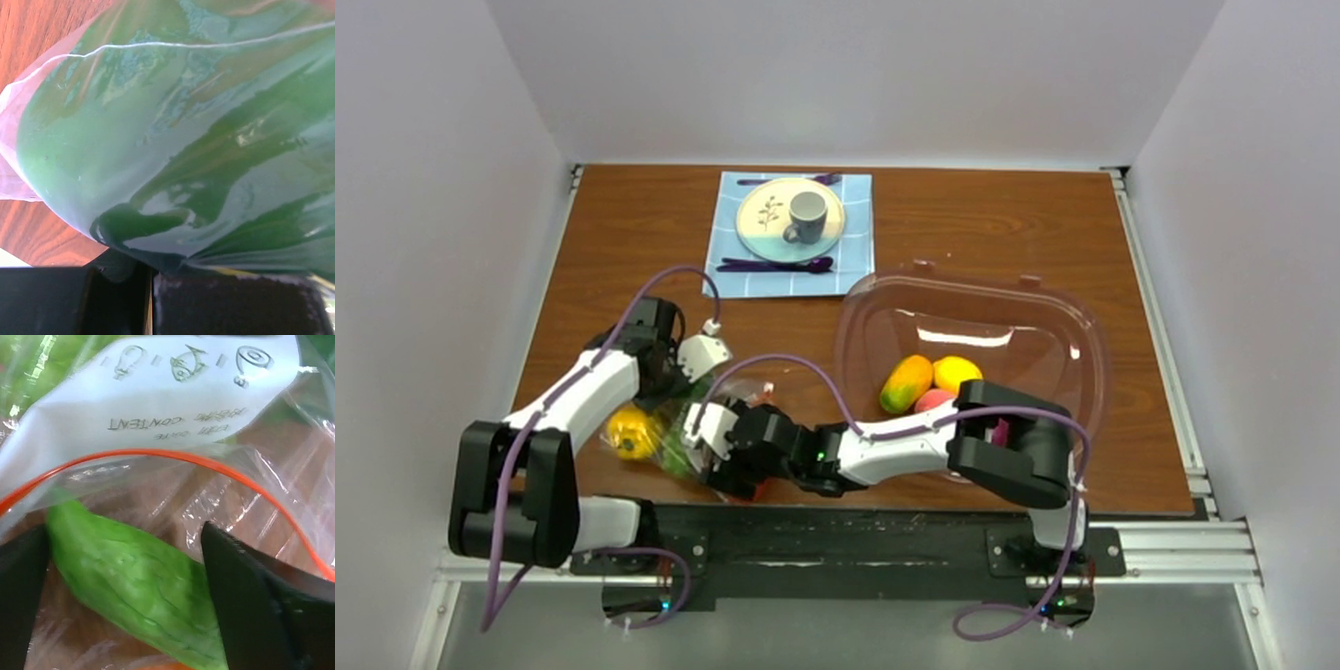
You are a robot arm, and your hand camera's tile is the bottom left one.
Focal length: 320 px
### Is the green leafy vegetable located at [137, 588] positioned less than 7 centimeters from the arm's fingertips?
yes

